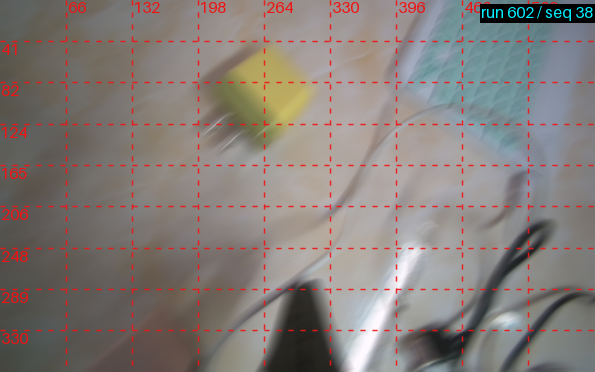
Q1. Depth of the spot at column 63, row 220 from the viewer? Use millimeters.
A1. 114 millimetres

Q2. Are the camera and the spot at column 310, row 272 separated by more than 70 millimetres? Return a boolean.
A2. True

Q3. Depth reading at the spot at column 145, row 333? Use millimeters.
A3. 113 millimetres

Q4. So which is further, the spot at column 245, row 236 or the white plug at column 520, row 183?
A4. The white plug at column 520, row 183

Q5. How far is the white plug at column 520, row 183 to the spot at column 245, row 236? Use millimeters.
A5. 217 millimetres

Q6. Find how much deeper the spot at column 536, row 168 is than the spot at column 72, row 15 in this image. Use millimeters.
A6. 40 millimetres

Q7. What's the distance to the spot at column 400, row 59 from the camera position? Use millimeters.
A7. 169 millimetres

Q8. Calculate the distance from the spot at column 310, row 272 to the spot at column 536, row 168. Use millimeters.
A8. 202 millimetres

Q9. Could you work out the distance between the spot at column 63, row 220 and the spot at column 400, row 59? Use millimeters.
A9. 246 millimetres

